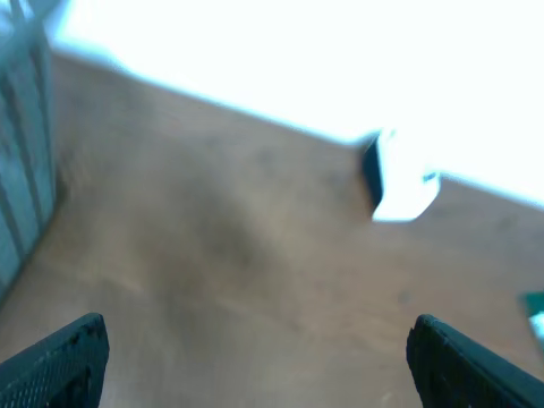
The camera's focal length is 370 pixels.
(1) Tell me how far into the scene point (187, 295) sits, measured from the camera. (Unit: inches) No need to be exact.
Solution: 16in
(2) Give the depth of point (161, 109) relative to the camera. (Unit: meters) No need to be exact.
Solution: 0.56m
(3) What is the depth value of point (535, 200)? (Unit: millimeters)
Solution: 724mm
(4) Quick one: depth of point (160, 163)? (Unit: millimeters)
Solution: 503mm
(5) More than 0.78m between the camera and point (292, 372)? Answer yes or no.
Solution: no
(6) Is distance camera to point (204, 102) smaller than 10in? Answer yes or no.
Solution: no
